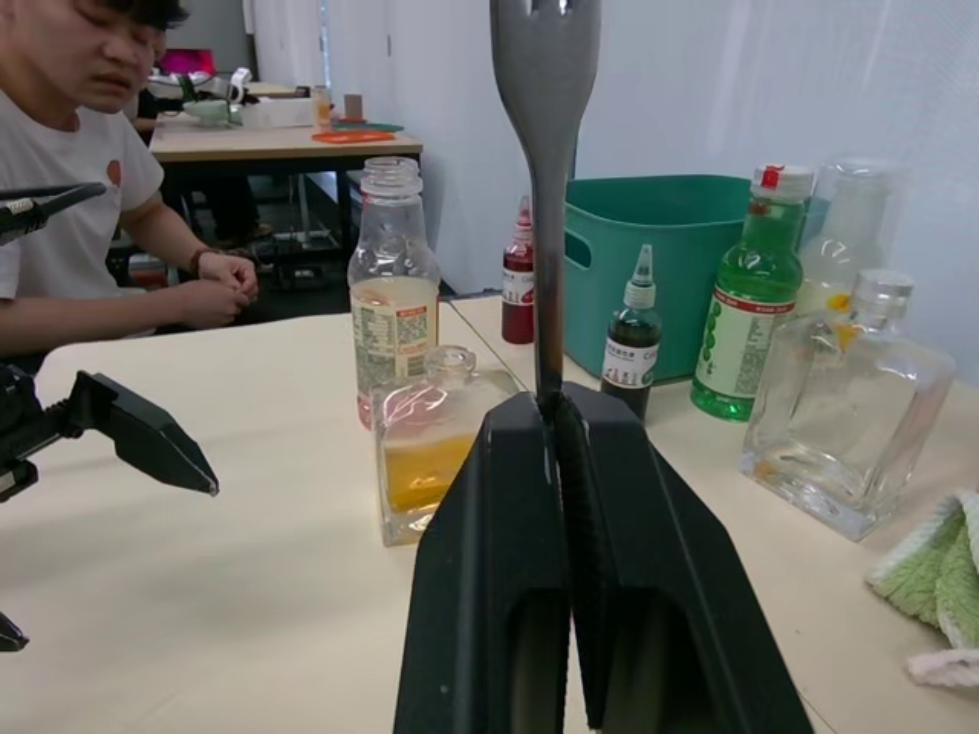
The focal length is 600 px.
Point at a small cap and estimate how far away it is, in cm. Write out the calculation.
Location: (884, 291)
Endpoints: (878, 311), (888, 271)
Apparent size = √((888 − 878)² + (311 − 271)²) = 41 px
Real size ≈ 2.5 cm
Distance from the camera = focal length × real size ÷ apparent size = 600 × 2.5 ÷ 41 = 36.6 cm
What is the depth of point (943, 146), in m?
0.633
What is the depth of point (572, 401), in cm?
8.4
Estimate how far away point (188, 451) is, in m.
0.233
